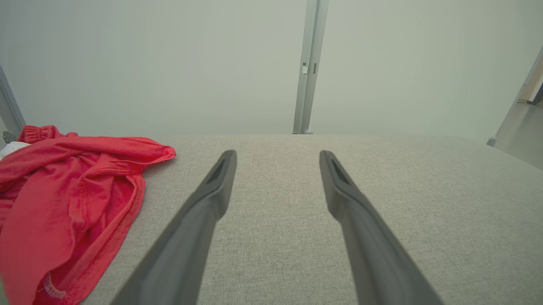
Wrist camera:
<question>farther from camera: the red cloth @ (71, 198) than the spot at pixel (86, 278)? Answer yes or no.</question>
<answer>Yes.</answer>
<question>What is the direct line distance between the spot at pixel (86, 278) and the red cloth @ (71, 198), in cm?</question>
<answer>9.9 centimetres.</answer>
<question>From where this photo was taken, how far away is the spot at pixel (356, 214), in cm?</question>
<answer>7.4 centimetres.</answer>
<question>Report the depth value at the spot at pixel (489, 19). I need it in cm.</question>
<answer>72.1 centimetres.</answer>
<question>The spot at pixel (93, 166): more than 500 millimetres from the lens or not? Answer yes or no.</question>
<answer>No.</answer>
